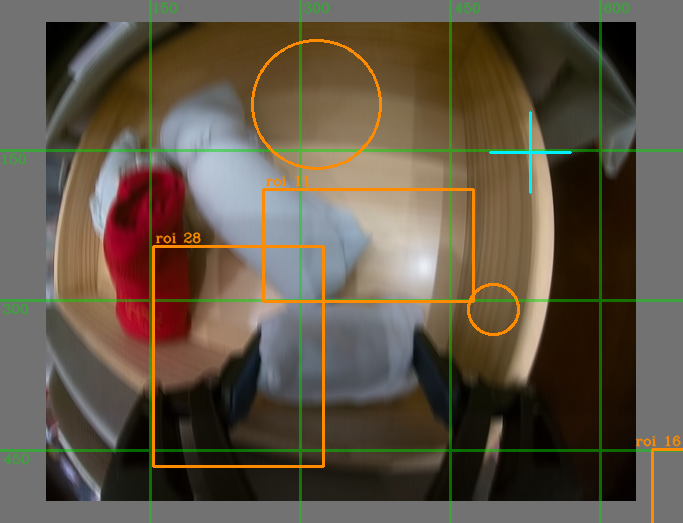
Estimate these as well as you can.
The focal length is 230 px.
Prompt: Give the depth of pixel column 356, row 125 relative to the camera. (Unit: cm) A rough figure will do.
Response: Maybe 15 cm.

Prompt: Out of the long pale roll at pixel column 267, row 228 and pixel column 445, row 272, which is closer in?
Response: The long pale roll at pixel column 267, row 228 is nearer.

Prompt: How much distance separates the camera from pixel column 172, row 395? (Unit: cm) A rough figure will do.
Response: That's 6 cm.

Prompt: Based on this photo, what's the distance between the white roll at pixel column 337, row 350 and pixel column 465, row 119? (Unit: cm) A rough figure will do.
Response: It comes to 21 cm.

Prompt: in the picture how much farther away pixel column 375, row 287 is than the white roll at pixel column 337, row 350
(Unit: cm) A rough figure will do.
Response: by 5 cm

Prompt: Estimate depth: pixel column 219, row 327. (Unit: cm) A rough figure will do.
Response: Roughly 17 cm.

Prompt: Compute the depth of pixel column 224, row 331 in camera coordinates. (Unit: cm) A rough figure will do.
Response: About 17 cm.

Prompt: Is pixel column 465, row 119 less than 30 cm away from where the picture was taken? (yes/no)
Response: yes

